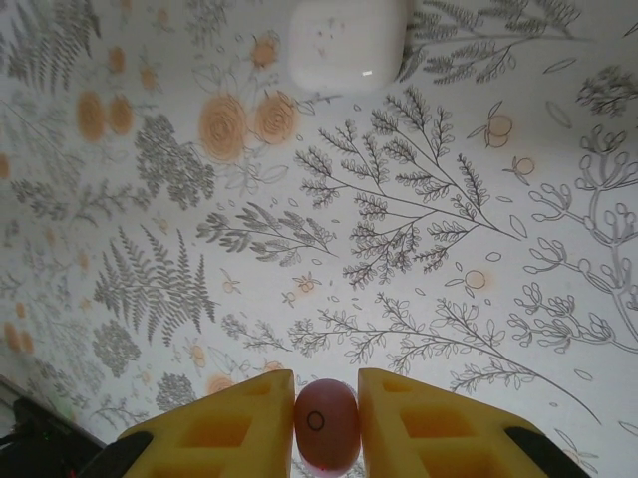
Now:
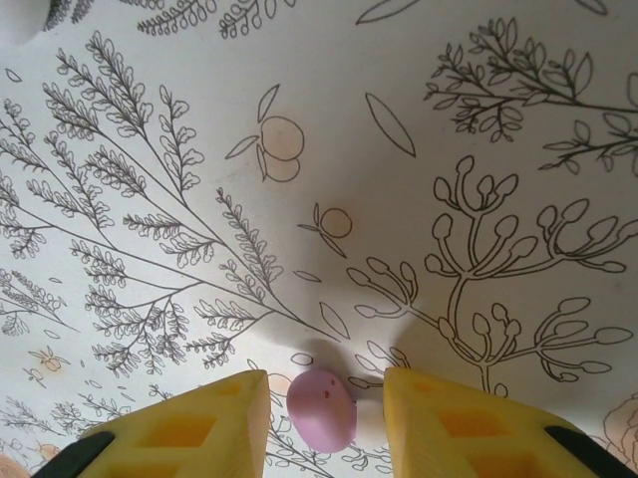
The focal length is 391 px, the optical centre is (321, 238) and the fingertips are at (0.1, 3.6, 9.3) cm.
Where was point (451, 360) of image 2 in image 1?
[591, 245]
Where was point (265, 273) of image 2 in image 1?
[478, 200]
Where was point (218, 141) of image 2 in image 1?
[464, 130]
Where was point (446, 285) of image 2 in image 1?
[588, 195]
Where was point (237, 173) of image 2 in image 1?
[472, 145]
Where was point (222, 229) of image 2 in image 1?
[457, 176]
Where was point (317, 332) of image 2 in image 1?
[506, 236]
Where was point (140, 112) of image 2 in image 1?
[423, 119]
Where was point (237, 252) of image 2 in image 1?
[463, 189]
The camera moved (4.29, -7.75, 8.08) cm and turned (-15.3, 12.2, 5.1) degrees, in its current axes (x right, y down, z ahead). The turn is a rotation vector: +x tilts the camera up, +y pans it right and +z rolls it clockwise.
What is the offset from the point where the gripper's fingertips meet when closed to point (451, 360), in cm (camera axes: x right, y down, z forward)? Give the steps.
Same point in image 1: (591, 245)
Lens distortion: small
Corrected for the turn = (591, 245) rotated by (15.3, -12.2, -5.1) degrees = (485, 124)
Parallax in y = 124 - 360 = -236 px
Pixels from centre = 124 - 238 = -114 px
Depth = (focal length × move down - pixels from centre × move ahead) / parallax = (391 × (-7.75) - (-114) × 8.08) / (-236) = (-3030.25 - (-921.12)) / (-236) = -2109.13 / (-236) = 8.9 cm
Right of the camera = (x - centre x) × depth / focal length = (451 - 321) × 8.9 / 391 = 3.0 cm
Down from the camera = (y - centre y) × depth / focal length = (360 - 238) × 8.9 / 391 = 2.8 cm
Offset = (right, down, depth) - fingertips = (3.0, 2.8, 8.9) - (0.1, 3.6, 9.3) = (2.9, -0.8, -0.4) cm
Would the fingertips close on that exact spot? maybe
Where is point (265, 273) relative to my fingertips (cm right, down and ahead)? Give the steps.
Same point in image 1: (478, 200)
Lens distortion: small
Corrected for the turn = (478, 200) rotated by (15.3, -12.2, -5.1) degrees = (386, 84)
Parallax in y = 84 - 273 = -189 px
Pixels from centre = 84 - 238 = -154 px
Depth = (focal length × move down - pixels from centre × move ahead) / parallax = (391 × (-7.75) - (-154) × 8.08) / (-189) = (-3030.25 - (-1244.32)) / (-189) = -1785.93 / (-189) = 9.4 cm
Right of the camera = (x - centre x) × depth / focal length = (265 - 321) × 9.4 / 391 = -1.3 cm
Down from the camera = (y - centre y) × depth / focal length = (273 - 238) × 9.4 / 391 = 0.8 cm
Offset = (right, down, depth) - fingertips = (-1.3, 0.8, 9.4) - (0.1, 3.6, 9.3) = (-1.4, -2.8, 0.1) cm
Would the fingertips close on that exact spot? no
